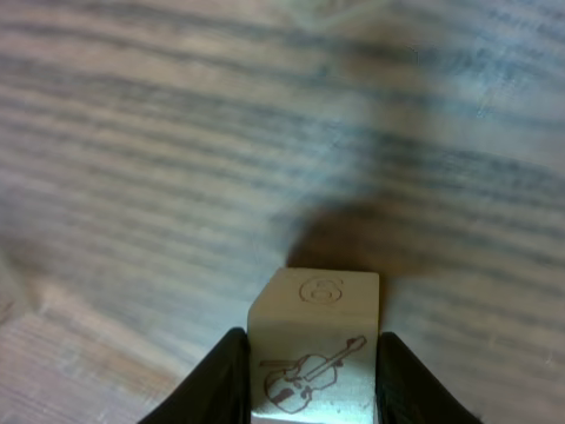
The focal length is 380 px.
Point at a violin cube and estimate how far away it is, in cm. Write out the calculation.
Position in the image: (314, 310)
Edges: (250, 344), (375, 347)
Size in pixels = √((375 − 250)² + (347 − 344)²) = 125 px
True size ≈ 2.9 cm
Distance from the camera = focal length × true size / size in pixels = 380 × 2.9 / 125 = 8.8 cm
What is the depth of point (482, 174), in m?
0.103
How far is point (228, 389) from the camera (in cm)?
7.2
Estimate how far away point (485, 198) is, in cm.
10.5
